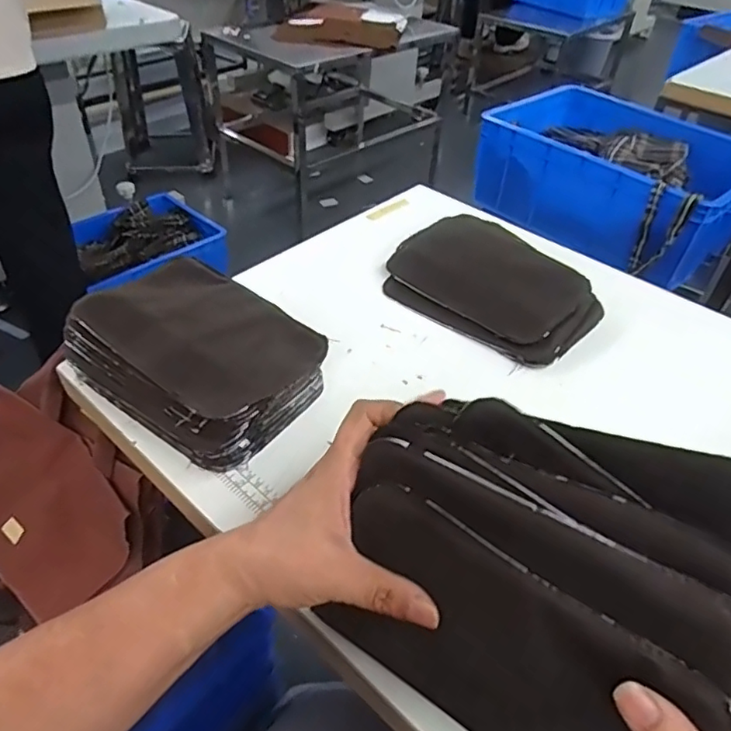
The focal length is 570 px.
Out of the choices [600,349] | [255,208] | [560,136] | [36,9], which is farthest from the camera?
[255,208]

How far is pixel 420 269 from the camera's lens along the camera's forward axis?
24.75 inches

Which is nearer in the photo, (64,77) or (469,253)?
(469,253)

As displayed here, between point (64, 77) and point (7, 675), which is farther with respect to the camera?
point (64, 77)

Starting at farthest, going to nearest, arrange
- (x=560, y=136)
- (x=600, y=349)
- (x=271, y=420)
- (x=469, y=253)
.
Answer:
(x=560, y=136), (x=469, y=253), (x=600, y=349), (x=271, y=420)

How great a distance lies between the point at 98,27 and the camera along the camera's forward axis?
133.2cm

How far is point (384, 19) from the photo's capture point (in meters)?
2.068

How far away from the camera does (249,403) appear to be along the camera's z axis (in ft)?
1.347

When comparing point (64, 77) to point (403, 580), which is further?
point (64, 77)

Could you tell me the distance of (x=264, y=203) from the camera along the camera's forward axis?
2.448 metres

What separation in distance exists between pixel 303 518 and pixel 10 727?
0.160m

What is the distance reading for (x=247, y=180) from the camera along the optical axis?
8.001 ft

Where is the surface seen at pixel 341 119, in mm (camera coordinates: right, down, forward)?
(-113, -1136, 2652)

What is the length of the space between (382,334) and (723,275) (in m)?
1.538

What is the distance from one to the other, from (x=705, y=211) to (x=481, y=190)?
496mm

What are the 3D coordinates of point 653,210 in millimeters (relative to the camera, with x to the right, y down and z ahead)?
(519, -280, 1036)

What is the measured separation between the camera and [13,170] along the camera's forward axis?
1274 mm

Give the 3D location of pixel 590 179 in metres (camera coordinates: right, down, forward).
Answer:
(0.439, -0.362, 1.116)

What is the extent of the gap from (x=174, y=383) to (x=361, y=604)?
0.219 m

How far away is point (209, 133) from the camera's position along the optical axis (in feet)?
8.056

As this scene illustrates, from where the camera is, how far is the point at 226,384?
0.421 m

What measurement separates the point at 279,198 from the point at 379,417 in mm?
2267

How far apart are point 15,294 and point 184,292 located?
1.339 meters
